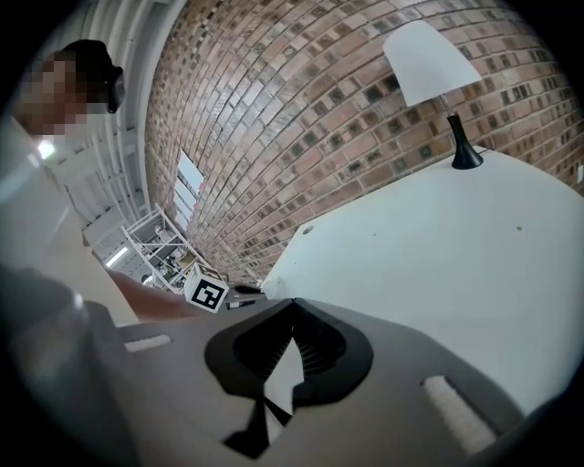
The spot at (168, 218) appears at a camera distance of 62.6 in.
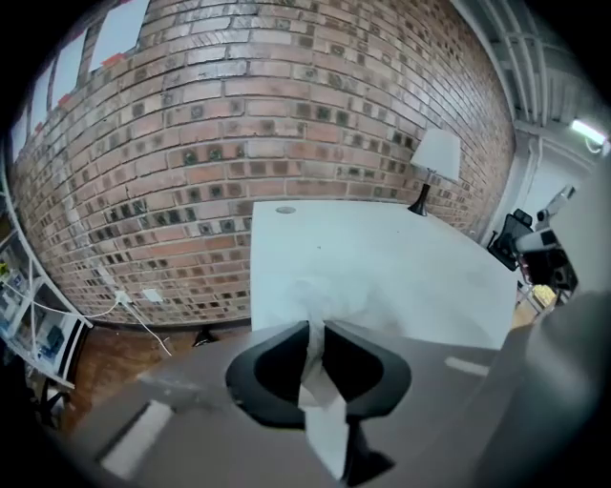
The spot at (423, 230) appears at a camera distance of 15.8 in.
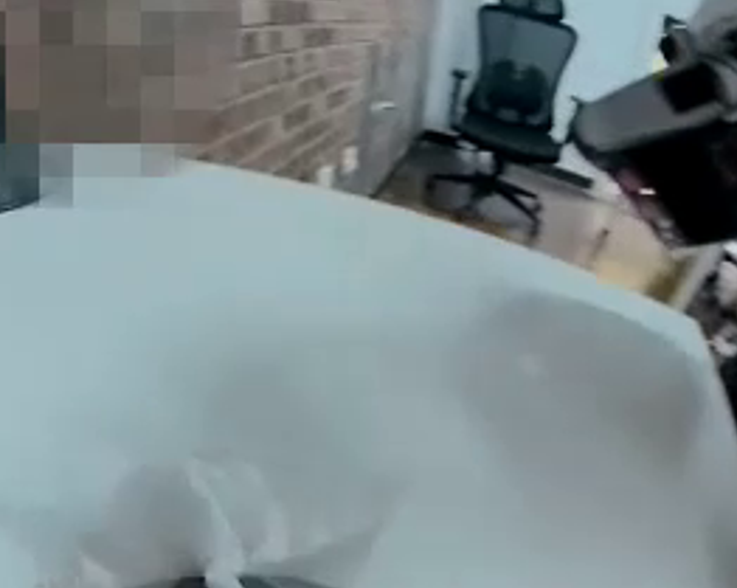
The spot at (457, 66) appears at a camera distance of 111.9 in.
